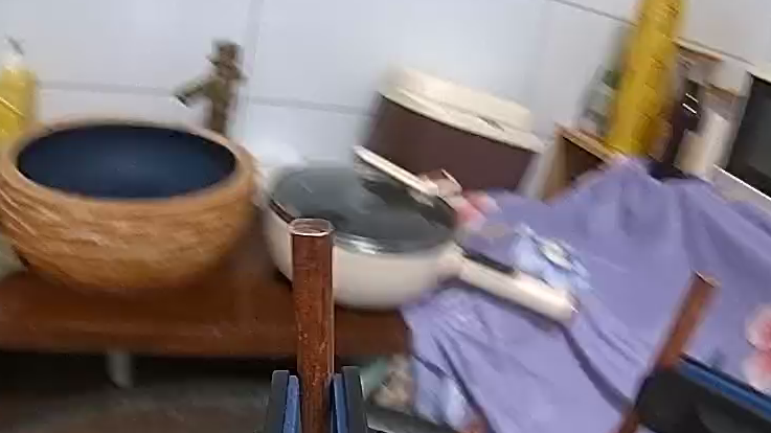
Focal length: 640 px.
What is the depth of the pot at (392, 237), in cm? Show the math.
Real span ≈ 44.4 cm
Edge pixels: (264, 212), (573, 302)
Span in pixels = sqrt((573 - 264)^2 + (302 - 212)^2) = 322 px
Distance = focal length * real span / span in pixels = 640 * 44.4 / 322 = 88.2 cm
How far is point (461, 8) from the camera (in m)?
1.18
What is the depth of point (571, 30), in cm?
125.0
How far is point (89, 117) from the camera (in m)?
1.06
